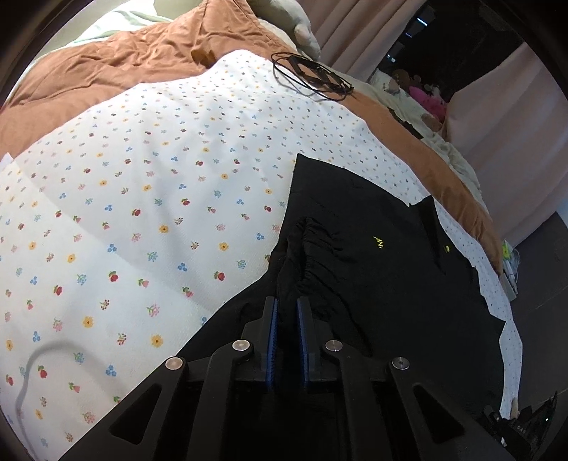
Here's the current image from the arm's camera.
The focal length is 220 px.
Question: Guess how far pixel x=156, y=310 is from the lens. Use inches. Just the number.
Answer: 4.4

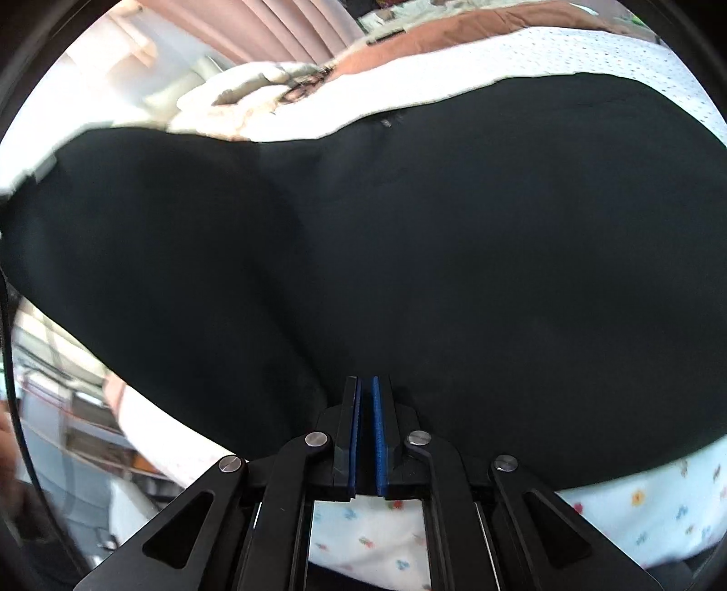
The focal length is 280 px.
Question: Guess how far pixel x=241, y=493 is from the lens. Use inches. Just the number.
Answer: 2.2

